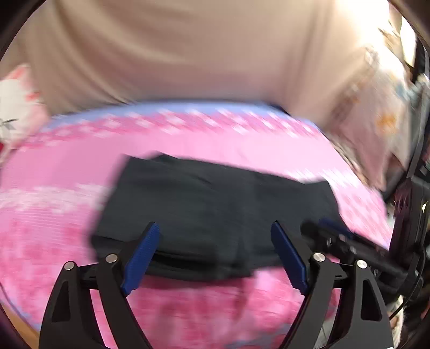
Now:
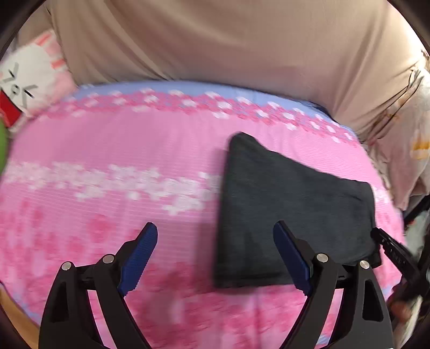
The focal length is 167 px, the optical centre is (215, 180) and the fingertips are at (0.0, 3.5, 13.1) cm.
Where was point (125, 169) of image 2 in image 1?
[92, 187]
